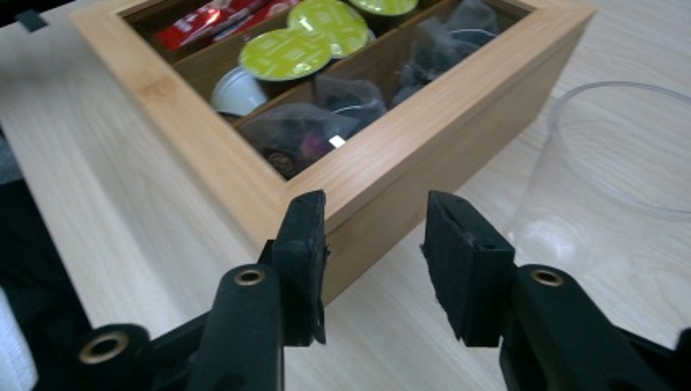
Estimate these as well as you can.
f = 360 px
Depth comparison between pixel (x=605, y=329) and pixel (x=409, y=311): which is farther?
pixel (x=409, y=311)
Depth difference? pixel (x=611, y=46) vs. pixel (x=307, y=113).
0.149 metres
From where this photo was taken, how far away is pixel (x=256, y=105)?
0.223 metres
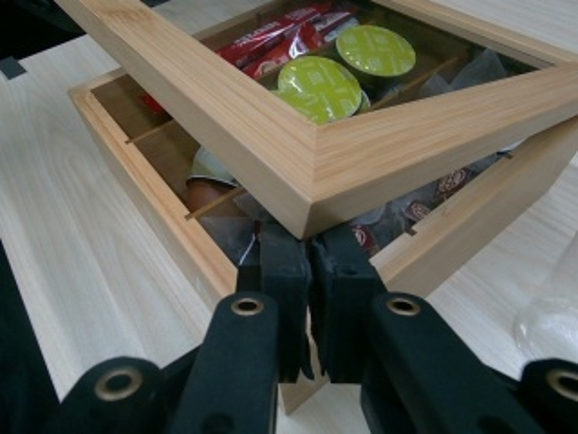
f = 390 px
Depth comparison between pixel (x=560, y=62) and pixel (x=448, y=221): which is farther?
pixel (x=560, y=62)
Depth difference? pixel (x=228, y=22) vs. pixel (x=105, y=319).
0.063 metres
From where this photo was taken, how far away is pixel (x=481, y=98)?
0.165 metres
